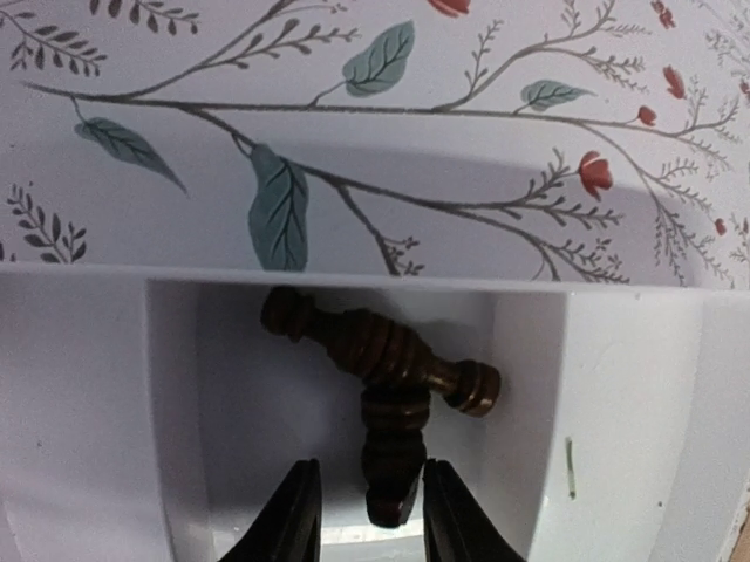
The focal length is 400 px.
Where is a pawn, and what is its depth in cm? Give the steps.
Position in the image: (368, 345)
Edges: (365, 383), (394, 322)
Size in the image = sqrt((394 - 365)^2 + (383 - 322)^2) = 68 px
Actual size ≈ 1.6 cm
Depth = focal length * actual size / size in the image = 400 * 1.6 / 68 = 9.4 cm
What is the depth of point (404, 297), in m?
0.100
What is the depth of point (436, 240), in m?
0.103
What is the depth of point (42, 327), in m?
0.084
